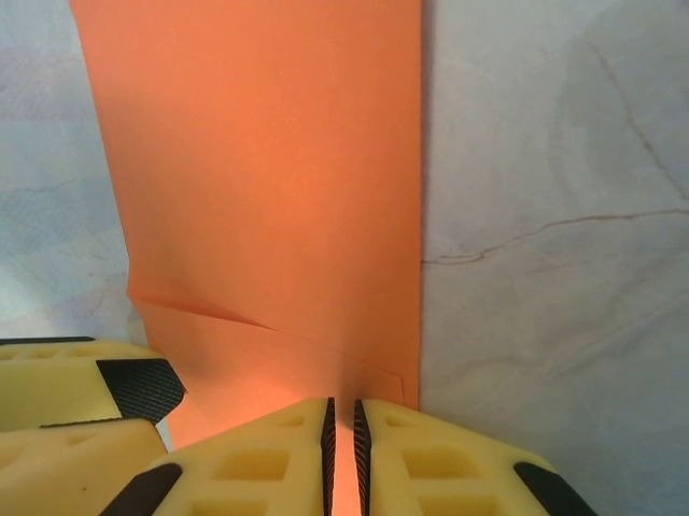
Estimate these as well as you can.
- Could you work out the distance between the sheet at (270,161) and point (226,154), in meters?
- Approx. 0.013 meters
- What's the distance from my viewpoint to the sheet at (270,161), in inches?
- Approx. 3.4 inches
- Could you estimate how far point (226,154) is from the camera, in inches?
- Approx. 3.6 inches
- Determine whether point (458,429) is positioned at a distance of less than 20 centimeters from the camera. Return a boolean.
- True
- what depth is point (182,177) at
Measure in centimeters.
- Approx. 10.3 centimeters
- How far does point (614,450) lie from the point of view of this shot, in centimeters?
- Approx. 6.5 centimeters
